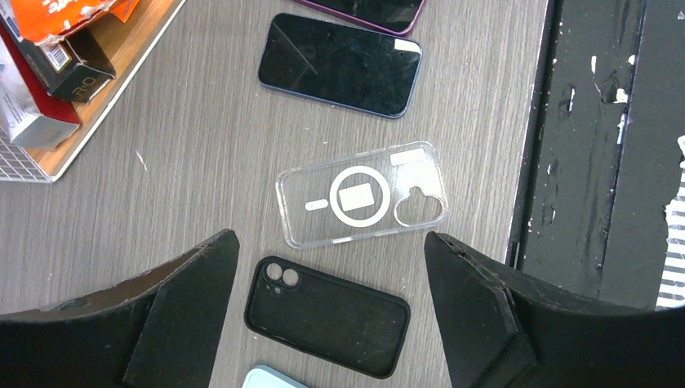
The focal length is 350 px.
Estimate the camera's range to the spot at (244,140). In cm, please. Answer in a sentence. -> The range from the camera to the spot at (244,140) is 35.1 cm.
Depth of the spot at (72,80) from the viewer? In cm, please. Answer in a sentence. -> The spot at (72,80) lies at roughly 33.7 cm from the camera.
Compare the spot at (181,134) with the spot at (534,144): which one is closer to the camera? Answer in a sentence. -> Depth-wise, of the spot at (181,134) and the spot at (534,144), the nearer is the spot at (534,144).
What distance separates the spot at (612,55) from the camera? In cm, please. Answer in a sentence. -> The camera is separated from the spot at (612,55) by 28.4 cm.
From the camera, how far is the spot at (541,91)? In cm, please. Answer in a sentence. -> The distance between the camera and the spot at (541,91) comes out to 29.8 cm.
